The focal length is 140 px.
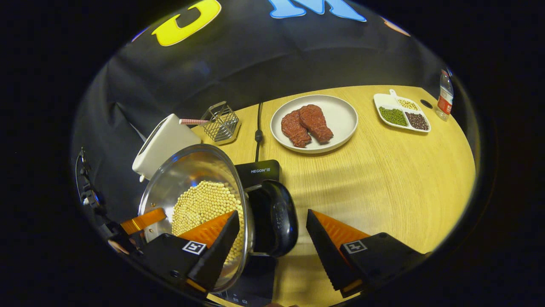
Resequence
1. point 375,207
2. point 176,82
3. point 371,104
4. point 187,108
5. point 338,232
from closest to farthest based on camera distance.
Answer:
point 338,232
point 375,207
point 371,104
point 176,82
point 187,108

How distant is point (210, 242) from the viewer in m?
0.075

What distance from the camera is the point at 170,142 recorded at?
0.299 meters

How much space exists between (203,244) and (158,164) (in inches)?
12.13

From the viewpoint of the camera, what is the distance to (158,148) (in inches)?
10.22

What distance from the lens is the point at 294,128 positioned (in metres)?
0.305

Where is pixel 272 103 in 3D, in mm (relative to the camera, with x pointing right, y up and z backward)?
(-5, 212, -449)

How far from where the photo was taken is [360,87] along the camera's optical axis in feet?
1.191

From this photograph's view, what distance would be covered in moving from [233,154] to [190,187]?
0.153m

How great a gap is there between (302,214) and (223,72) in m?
0.522

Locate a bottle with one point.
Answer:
[445, 96]

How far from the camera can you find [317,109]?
12.40 inches

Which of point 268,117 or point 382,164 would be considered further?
point 268,117

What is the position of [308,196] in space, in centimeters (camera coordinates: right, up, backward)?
(6.0, -7.7, -22.0)

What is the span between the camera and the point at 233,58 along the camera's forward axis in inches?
12.88

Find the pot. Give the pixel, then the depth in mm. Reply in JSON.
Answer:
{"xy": [200, 200], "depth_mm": 196}

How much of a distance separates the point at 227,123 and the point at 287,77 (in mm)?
271

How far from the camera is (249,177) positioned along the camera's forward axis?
0.717 feet

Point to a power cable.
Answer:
(257, 132)

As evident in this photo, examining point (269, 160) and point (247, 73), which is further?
point (247, 73)
